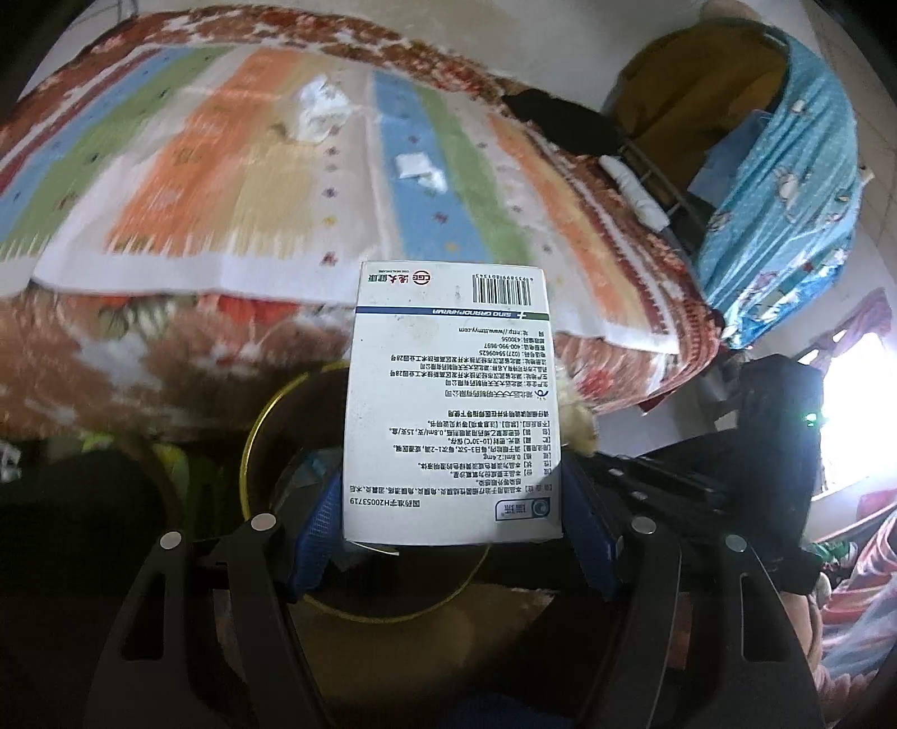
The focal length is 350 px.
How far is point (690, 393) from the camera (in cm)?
209.6
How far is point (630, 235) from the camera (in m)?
0.835
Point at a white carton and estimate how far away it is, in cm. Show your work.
Position in the image: (453, 439)
Endpoints: (347, 403), (556, 403)
Apparent span = 556 - 347 = 209 px
Actual span ≈ 6.8 cm
Depth = focal length × actual span / apparent span = 350 × 6.8 / 209 = 11.4 cm
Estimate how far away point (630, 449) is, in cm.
138.8
